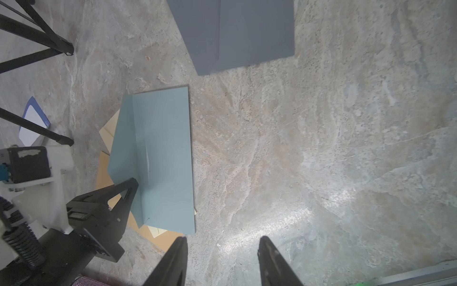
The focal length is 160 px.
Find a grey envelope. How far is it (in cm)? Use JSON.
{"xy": [242, 32], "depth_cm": 20.8}
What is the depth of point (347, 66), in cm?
17.6
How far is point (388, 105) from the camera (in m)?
0.168
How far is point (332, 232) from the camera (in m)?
0.198
